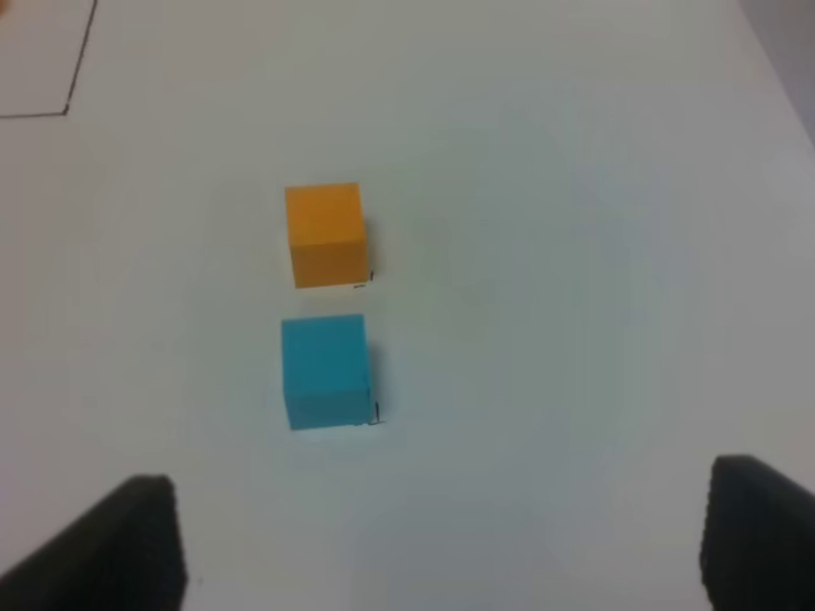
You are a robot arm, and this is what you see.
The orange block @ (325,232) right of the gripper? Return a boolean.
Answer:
False
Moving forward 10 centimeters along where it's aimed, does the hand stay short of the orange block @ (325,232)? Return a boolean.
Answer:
True
